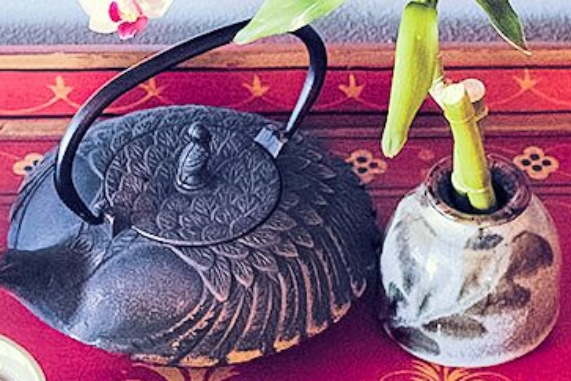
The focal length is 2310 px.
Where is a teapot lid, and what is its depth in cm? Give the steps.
Position in the image: (191, 177)
Endpoints: (101, 183), (277, 170)
Span in pixels = √((277 - 101)² + (183 - 170)²) = 176 px
Physical span ≈ 7.9 cm
Depth = focal length × physical span / span in pixels = 2310 × 7.9 / 176 = 103.7 cm
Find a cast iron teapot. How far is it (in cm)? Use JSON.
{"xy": [187, 227], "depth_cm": 102.1}
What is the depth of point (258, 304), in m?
1.024
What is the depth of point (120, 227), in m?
1.023
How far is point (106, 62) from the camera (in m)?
1.147
